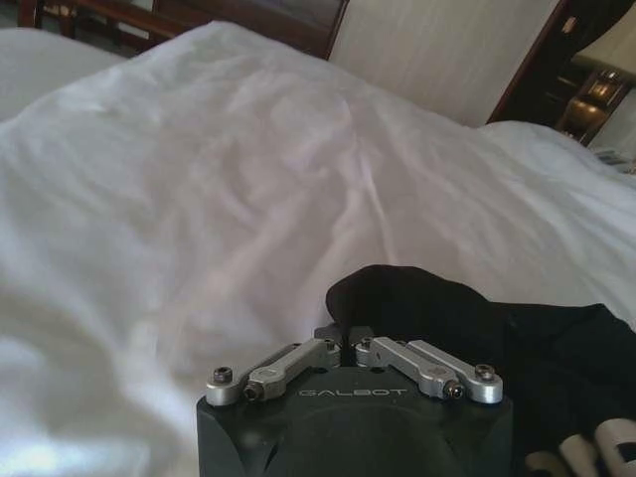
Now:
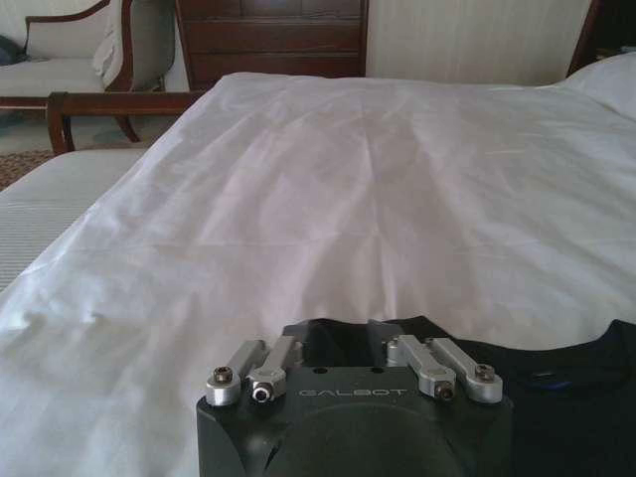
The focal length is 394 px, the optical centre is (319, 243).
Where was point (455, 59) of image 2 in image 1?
[403, 83]
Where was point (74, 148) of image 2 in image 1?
[41, 27]
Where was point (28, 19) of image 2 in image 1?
out of view
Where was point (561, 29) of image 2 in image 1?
[488, 88]
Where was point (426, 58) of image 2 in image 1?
[380, 74]
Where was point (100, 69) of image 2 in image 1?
out of view
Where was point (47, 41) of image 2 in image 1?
out of view
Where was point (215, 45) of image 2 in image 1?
out of view
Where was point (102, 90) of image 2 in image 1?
out of view
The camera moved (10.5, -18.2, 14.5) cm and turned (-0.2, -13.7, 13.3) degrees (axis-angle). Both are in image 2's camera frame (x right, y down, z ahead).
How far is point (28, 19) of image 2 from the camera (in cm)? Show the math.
In image 1: out of view, so can't triangulate
Depth ≈ 263.3 cm
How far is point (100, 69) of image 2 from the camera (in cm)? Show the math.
In image 1: out of view, so can't triangulate
Depth ≈ 227.5 cm
